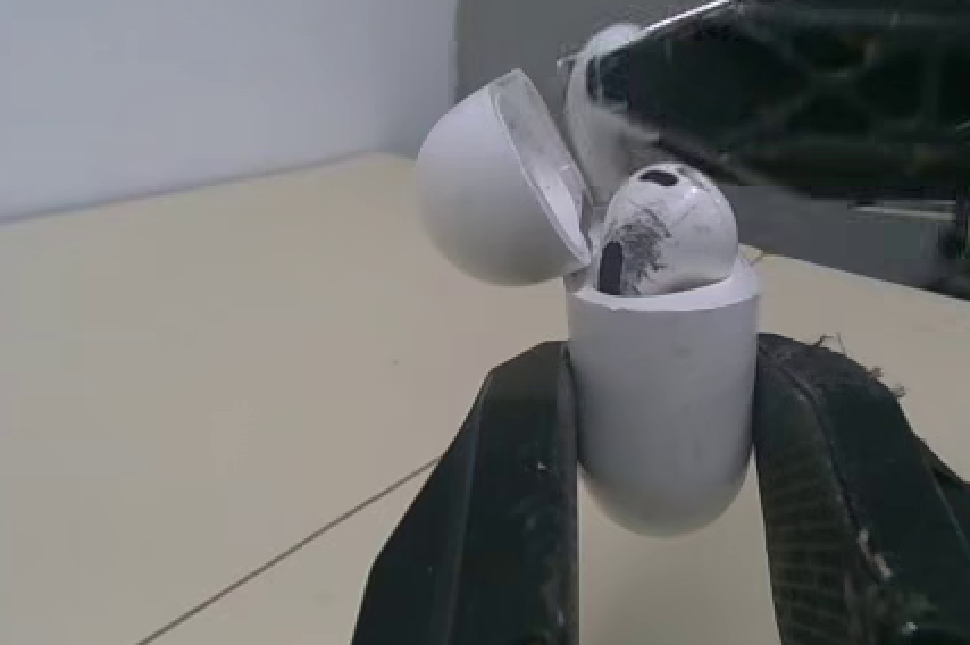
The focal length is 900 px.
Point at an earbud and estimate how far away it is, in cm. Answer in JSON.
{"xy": [671, 237], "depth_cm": 8.6}
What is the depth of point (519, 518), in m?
0.067
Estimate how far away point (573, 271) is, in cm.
9.1
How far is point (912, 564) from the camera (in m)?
0.061
